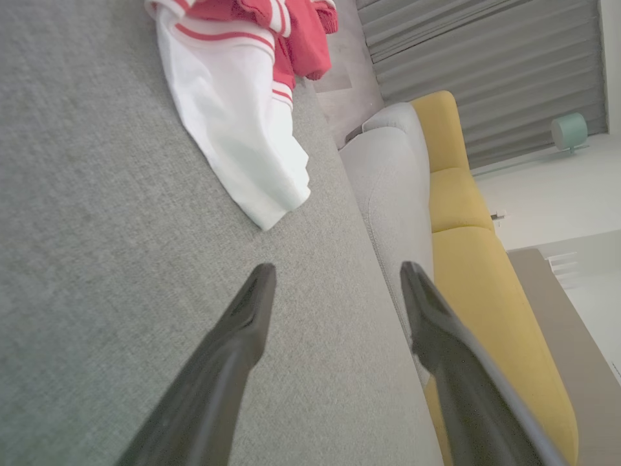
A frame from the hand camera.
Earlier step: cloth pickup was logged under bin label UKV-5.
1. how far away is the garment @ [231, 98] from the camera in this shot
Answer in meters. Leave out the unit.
0.175
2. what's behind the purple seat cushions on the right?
They're yellow, not purple; a wall is behind them.
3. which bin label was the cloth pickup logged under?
It was logged under bin label UKV-5.
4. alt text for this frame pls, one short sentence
Open gripper over a grey surface with red and white fabric lying on it.
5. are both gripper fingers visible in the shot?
Yes, both are.
